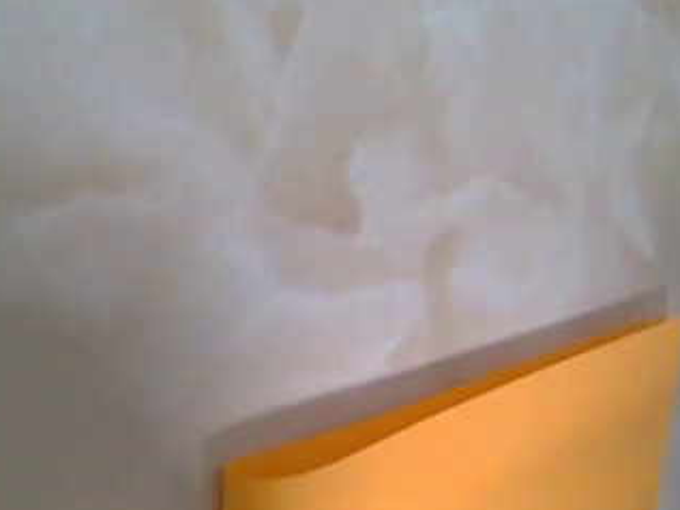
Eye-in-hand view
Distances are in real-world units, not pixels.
measured distance the spot at pixel (380, 168) to the spot at pixel (213, 80) - 2.5 cm
the spot at pixel (288, 232) / the spot at pixel (494, 322) distance - 3.9 cm
depth reading for the spot at pixel (584, 3) - 12.4 cm
the spot at pixel (288, 232) camera range - 8.9 cm
estimated 3D distance, the spot at pixel (340, 202) to the spot at pixel (500, 166) - 2.9 cm
distance camera to the spot at pixel (213, 80) - 8.1 cm
